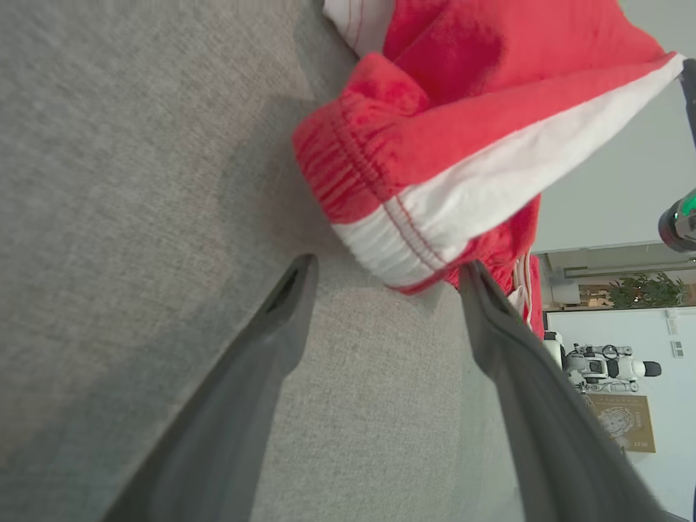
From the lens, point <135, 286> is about 9cm away.
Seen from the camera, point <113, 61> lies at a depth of 8cm.
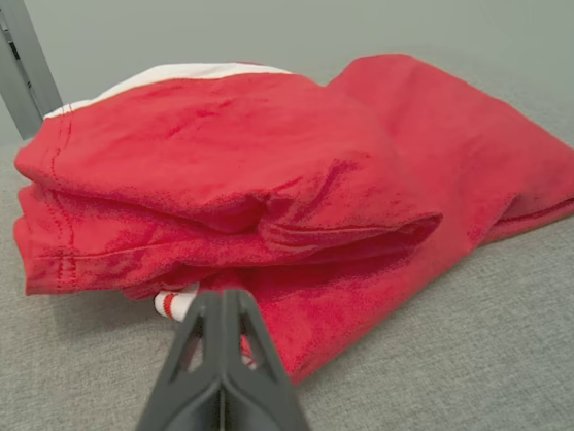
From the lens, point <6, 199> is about 28cm away.
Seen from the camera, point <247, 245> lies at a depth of 19cm.
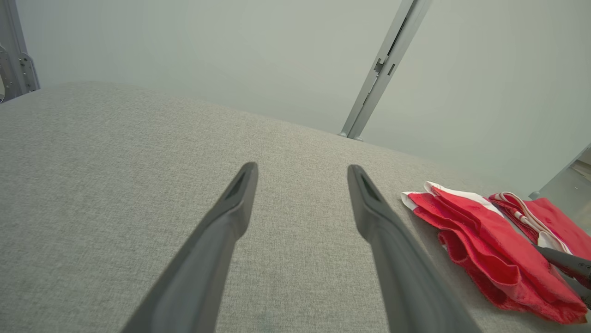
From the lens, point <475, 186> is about 44cm away.
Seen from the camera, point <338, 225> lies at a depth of 24cm.
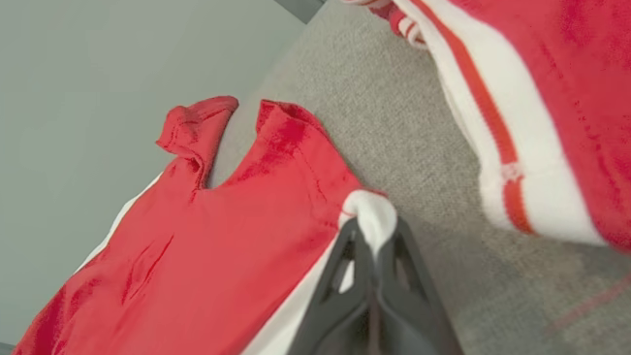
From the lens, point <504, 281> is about 10cm away.
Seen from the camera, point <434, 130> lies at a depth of 14cm.
